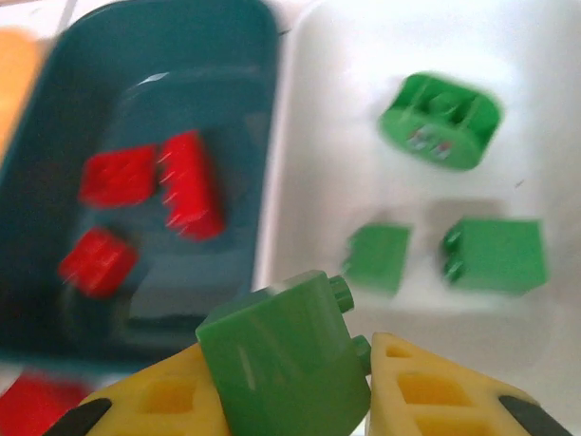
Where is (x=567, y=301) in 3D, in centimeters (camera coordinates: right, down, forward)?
(14.4, 4.3, 19.2)

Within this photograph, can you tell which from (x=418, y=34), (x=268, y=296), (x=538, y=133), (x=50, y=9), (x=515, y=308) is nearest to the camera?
(x=268, y=296)

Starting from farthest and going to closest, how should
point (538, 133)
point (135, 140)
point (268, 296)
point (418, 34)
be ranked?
1. point (135, 140)
2. point (418, 34)
3. point (538, 133)
4. point (268, 296)

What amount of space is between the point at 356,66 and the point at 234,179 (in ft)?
0.397

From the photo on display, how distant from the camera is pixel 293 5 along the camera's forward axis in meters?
0.328

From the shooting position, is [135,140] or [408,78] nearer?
[408,78]

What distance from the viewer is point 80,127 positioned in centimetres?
27.5

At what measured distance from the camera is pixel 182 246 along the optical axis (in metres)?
0.250

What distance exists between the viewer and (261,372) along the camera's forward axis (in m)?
0.069

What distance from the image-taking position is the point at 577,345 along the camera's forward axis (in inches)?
7.30

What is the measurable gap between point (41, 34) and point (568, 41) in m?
0.447

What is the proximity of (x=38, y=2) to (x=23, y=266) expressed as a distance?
32.9 cm

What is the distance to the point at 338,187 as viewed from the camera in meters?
0.247

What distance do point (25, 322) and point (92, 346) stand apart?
0.130ft

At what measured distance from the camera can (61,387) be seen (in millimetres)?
204

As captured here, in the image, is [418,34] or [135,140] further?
[135,140]

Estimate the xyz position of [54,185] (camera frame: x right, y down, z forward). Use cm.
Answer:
(-15.9, -2.2, 25.2)

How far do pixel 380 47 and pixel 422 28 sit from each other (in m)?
0.030

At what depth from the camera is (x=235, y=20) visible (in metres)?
0.262

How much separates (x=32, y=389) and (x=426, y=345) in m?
0.214

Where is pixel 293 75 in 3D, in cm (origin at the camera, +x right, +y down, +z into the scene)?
(0.2, -8.2, 21.7)

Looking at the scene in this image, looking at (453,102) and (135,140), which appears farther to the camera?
(135,140)

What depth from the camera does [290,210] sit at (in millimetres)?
205
